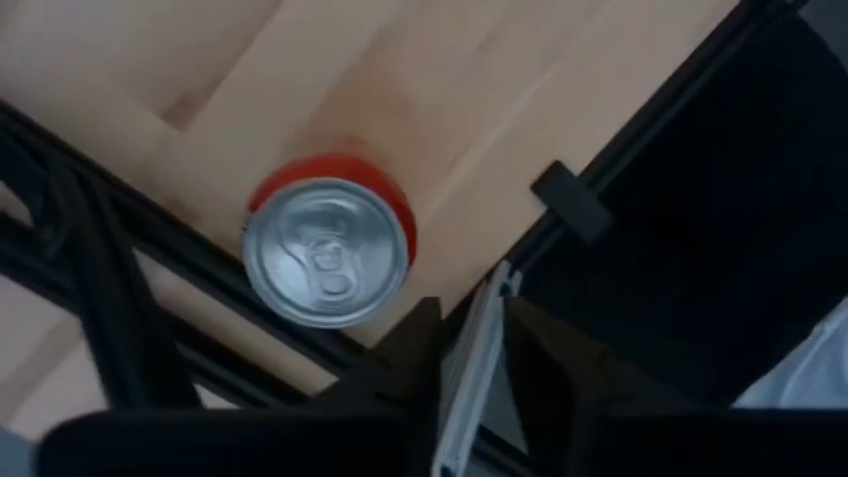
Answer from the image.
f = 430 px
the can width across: 2.3 in.
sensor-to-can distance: 5.8 in.
